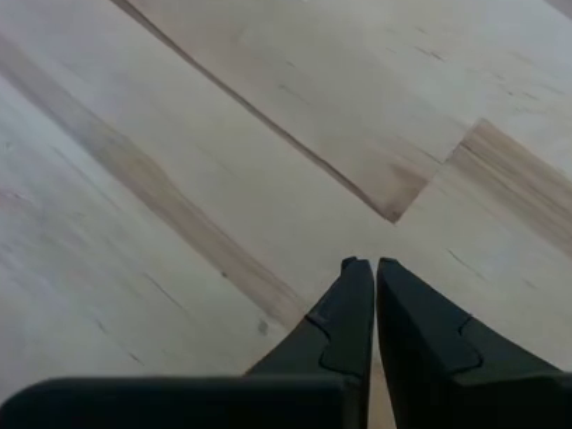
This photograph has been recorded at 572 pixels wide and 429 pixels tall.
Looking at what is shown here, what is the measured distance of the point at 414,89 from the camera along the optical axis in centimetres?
13.8

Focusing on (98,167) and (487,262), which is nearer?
(487,262)

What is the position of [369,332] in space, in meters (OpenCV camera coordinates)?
(0.013, 0.018, 0.070)

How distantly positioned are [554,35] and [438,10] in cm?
3.7

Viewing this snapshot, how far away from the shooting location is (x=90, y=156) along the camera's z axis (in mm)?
154

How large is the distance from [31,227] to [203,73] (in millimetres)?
73

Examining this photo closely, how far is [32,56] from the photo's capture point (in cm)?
16.5

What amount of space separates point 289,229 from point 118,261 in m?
0.05

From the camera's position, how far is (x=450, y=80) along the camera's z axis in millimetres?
137

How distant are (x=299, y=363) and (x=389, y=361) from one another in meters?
0.04

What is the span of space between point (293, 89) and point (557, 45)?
8.4 centimetres

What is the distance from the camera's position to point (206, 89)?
151mm

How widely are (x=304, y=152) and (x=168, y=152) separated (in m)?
0.04

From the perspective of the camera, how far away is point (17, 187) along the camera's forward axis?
0.516 ft

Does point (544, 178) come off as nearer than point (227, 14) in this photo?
Yes

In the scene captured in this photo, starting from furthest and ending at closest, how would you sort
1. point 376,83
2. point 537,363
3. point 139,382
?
point 376,83
point 537,363
point 139,382

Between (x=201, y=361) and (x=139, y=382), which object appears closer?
(x=139, y=382)

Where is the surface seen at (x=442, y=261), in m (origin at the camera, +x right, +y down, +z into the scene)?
(0.045, 0.014, 0.128)

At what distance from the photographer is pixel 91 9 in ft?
0.54

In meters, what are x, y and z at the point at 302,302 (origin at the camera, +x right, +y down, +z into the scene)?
(0.005, 0.025, 0.134)

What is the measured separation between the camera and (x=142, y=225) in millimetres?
147

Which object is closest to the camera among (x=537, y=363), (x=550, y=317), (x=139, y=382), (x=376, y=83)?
(x=139, y=382)

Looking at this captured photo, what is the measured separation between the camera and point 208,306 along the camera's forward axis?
139 millimetres
